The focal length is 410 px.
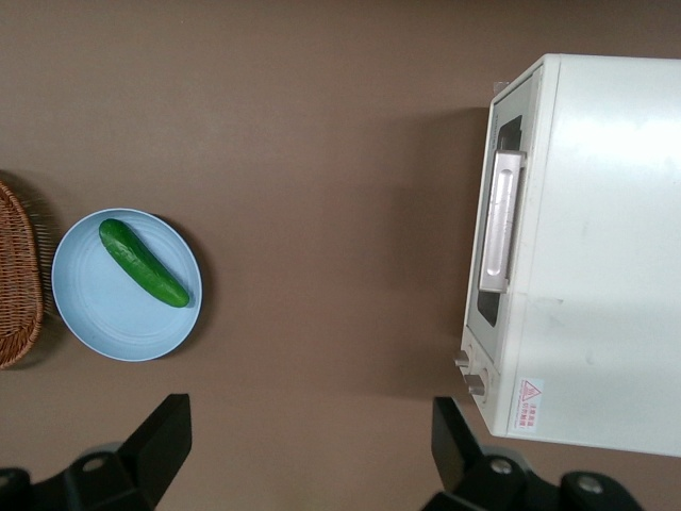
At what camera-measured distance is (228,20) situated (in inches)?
21.86

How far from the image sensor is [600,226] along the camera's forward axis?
1.187 ft

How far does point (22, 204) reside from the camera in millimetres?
577

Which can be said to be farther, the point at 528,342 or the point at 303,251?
the point at 303,251

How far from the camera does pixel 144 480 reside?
0.11 meters

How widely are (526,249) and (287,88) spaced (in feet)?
1.26

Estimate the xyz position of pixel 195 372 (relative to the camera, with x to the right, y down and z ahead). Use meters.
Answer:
(-0.231, 0.179, 0.630)

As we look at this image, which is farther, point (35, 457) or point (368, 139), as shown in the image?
point (35, 457)

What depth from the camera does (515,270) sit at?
373mm

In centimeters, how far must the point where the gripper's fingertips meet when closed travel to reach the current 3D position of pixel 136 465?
6.7

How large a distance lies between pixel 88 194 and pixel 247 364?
0.34 m

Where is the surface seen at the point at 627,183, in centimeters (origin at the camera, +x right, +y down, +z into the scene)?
(24.7, -6.4, 35.5)

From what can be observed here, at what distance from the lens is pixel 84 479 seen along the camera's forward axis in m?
0.09

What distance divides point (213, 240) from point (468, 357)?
38.9 cm

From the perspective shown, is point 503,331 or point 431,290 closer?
point 503,331

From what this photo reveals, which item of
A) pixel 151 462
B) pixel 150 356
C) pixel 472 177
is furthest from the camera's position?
pixel 150 356

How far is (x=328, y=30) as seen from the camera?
549mm

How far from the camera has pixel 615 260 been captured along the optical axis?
0.36 meters

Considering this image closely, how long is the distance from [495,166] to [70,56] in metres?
0.60

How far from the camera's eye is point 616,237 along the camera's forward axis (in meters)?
0.36

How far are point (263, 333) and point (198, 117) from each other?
0.33 metres

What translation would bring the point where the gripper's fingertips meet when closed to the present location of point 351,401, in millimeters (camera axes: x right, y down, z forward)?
(19, 168, 466)

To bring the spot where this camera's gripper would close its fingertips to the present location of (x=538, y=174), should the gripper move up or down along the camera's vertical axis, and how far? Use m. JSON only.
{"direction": "up", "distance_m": 0.126}

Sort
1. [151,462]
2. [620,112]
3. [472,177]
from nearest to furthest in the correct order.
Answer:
[151,462]
[620,112]
[472,177]

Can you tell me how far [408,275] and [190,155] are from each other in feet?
1.16

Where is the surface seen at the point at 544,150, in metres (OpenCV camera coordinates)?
(0.174, -0.093, 0.357)

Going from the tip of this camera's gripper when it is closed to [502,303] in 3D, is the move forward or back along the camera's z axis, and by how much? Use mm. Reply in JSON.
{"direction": "forward", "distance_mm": 242}
